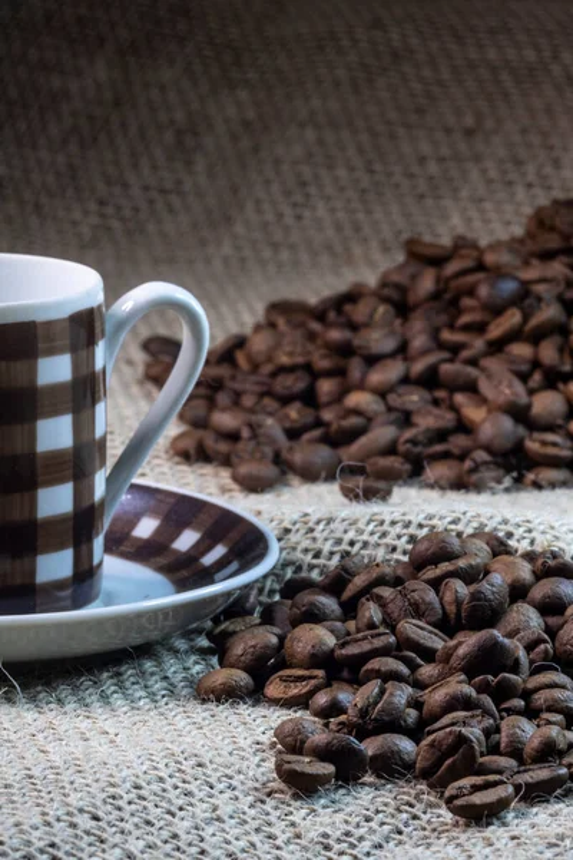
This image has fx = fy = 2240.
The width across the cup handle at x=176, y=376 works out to 1.6 centimeters.
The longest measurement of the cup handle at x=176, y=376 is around 4.4 centimeters.
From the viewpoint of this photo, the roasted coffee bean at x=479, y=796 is 34.4 centimeters away.
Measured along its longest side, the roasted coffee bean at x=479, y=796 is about 1.1 centimeters.
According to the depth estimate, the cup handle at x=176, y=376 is 39.7 centimeters from the camera.
